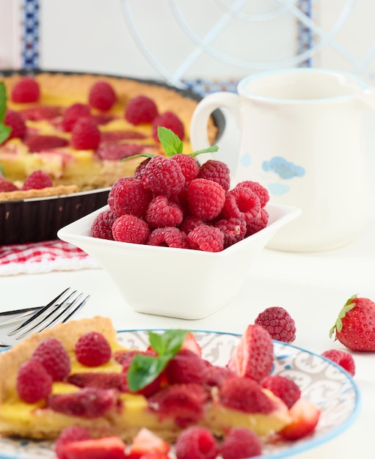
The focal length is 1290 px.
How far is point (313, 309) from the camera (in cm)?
65.4
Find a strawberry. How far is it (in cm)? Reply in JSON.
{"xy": [253, 354], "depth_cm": 53.2}
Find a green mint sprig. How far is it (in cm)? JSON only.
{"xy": [172, 145], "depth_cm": 65.5}
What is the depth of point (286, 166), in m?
0.721
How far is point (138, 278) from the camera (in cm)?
63.3
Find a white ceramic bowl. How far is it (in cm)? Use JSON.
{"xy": [176, 267], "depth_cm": 61.7}
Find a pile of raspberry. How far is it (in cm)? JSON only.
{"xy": [182, 206], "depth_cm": 63.3}
